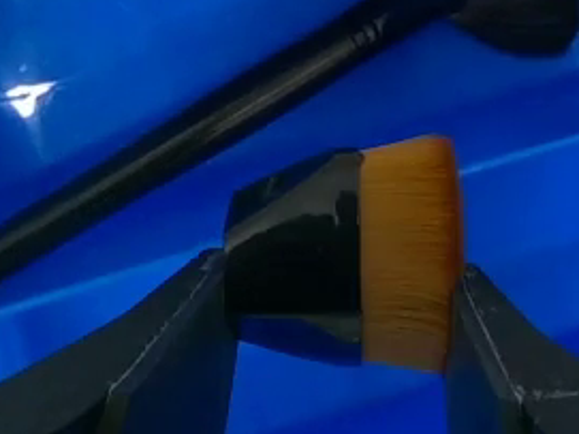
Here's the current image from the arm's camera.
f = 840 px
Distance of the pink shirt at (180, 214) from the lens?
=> not visible
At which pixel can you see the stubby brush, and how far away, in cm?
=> (347, 249), 12.9 centimeters
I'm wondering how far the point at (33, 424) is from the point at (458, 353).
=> 5.6 centimeters
